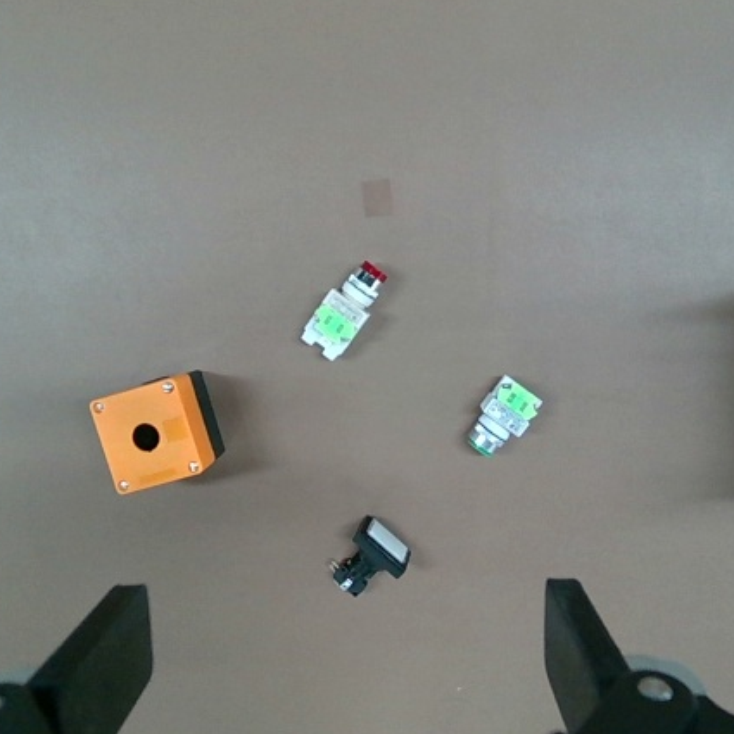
what's the side-to-side gap from the fingers to the orange box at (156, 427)
Answer in centimetres.
16.9 cm to the left
How far away along the pointing direction is the orange box from the gripper fingertips, in centimetres?
approx. 33.6 cm
